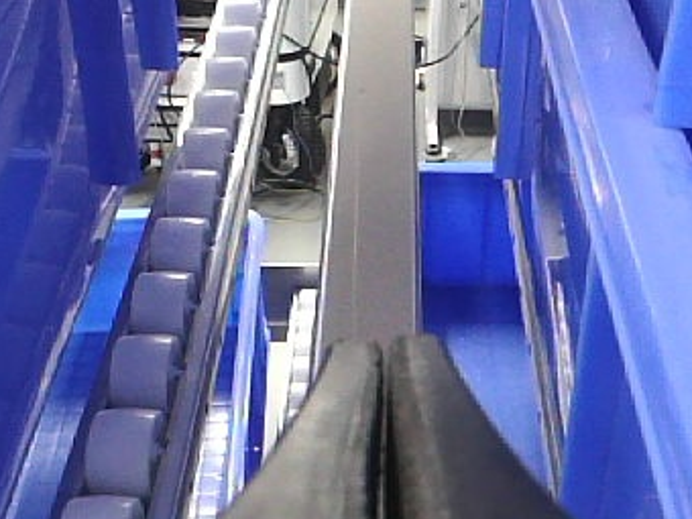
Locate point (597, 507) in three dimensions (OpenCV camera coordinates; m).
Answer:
(0.063, 0.062, 0.258)

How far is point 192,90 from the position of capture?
1.794ft

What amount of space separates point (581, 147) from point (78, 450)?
0.775 ft

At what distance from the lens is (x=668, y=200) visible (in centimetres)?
17.0

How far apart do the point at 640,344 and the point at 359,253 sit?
245 millimetres

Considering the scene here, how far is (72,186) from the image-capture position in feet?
1.253

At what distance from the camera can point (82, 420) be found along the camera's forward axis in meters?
0.379

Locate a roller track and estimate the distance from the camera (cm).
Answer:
(169, 296), 41.5 cm

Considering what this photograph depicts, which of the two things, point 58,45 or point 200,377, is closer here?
point 58,45

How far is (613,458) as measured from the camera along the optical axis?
244mm

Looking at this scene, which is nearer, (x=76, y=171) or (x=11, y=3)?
(x=11, y=3)

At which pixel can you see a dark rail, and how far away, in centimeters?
(379, 51), 52.4 centimeters

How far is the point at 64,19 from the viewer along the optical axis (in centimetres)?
36.0

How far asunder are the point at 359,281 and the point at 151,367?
0.275ft

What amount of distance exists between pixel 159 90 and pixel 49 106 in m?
0.167

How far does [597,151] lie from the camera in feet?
0.609

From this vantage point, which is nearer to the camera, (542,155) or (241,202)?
(542,155)

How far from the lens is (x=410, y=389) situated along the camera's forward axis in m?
0.103

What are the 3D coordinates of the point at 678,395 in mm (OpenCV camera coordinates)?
(45, 18, 138)
